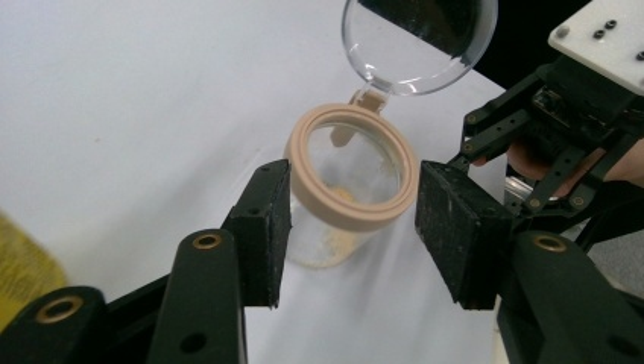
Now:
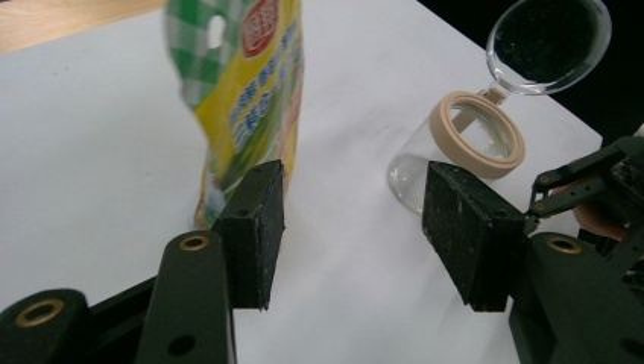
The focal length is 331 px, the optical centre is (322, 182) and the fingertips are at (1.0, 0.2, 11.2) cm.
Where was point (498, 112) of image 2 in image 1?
[380, 125]
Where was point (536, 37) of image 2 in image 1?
[407, 15]
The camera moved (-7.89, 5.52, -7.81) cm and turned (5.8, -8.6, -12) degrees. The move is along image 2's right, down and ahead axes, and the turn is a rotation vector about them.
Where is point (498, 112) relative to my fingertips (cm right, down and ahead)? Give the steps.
In image 1: (380, 125)
Lens distortion: small
Without the rotation = (380, 125) rotated by (-5.8, 8.6, 12) degrees = (439, 176)
Parallax in y = 176 - 112 = 64 px
Pixels from centre = 176 - 182 = -6 px
Depth = (focal length * move down - pixels from centre * move ahead) / parallax = (331 * 5.52 - (-6) * (-7.81)) / 64 = (1827.12 - 46.86) / 64 = 1780.26 / 64 = 27.8 cm
Right of the camera: about 15.0 cm
Down from the camera: about -5.9 cm
Offset = (right, down, depth) - fingertips = (15.0, -5.9, 27.8) - (1.0, 0.2, 11.2) = (14.0, -6.1, 16.6) cm
Between the fingers? no
